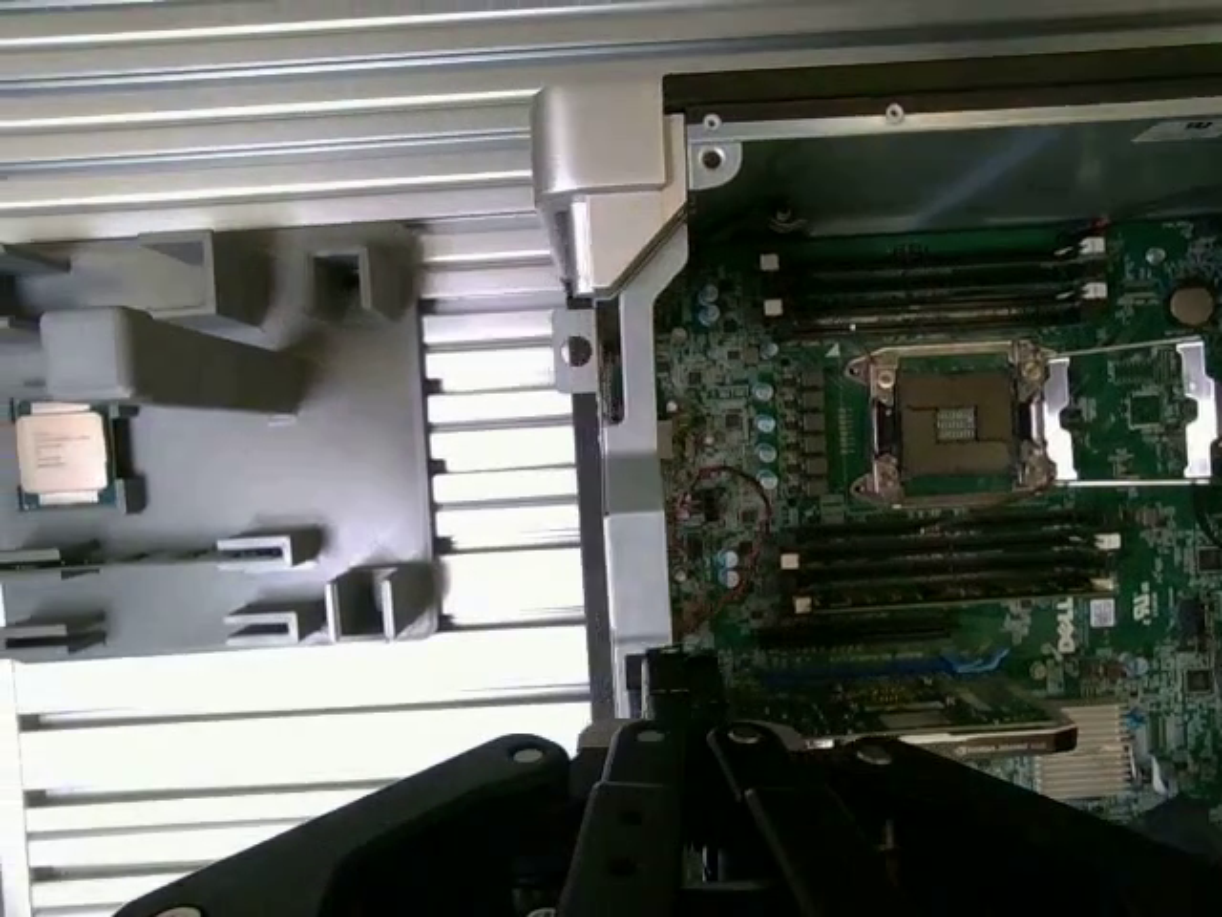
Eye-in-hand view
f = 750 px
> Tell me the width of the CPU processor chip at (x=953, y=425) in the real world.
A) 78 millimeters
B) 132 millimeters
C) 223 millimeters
A) 78 millimeters
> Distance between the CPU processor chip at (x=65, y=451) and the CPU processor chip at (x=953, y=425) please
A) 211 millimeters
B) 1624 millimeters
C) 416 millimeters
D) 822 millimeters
C) 416 millimeters
